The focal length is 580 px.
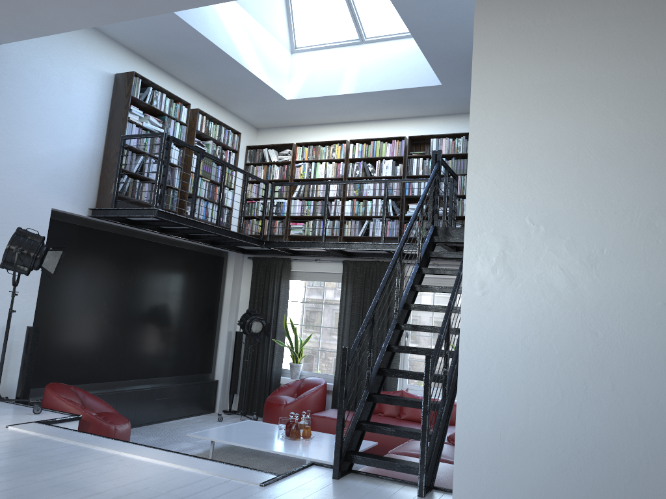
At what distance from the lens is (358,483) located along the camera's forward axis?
3631 mm

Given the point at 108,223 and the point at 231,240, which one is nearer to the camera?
the point at 108,223

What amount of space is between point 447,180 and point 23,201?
443 cm

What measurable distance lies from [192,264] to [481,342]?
5909 millimetres

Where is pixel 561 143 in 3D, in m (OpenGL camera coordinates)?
(1.20, 0.44, -3.04)

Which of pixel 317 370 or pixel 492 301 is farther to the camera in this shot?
pixel 317 370

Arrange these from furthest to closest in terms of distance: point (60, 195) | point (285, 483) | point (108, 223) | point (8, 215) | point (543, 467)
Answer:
point (108, 223), point (60, 195), point (8, 215), point (285, 483), point (543, 467)

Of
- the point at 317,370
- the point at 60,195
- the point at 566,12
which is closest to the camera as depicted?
the point at 566,12

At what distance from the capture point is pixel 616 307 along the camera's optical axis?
110 inches

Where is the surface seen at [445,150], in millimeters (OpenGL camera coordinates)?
(1532, 1039, -7871)

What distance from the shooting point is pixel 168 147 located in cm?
623

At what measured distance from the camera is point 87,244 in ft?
21.5

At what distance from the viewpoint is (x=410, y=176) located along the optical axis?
316 inches

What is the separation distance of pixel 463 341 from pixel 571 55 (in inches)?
64.6

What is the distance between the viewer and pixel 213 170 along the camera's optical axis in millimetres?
7995

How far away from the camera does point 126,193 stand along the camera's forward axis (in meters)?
6.63

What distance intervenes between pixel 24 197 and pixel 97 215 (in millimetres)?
828

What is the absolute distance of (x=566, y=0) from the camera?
316cm

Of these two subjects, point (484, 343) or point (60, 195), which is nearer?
point (484, 343)

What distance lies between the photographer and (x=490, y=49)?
10.8ft

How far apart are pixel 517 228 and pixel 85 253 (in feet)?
16.8

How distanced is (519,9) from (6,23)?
4.31 metres

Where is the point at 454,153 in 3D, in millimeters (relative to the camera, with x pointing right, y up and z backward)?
(1639, 984, -7785)
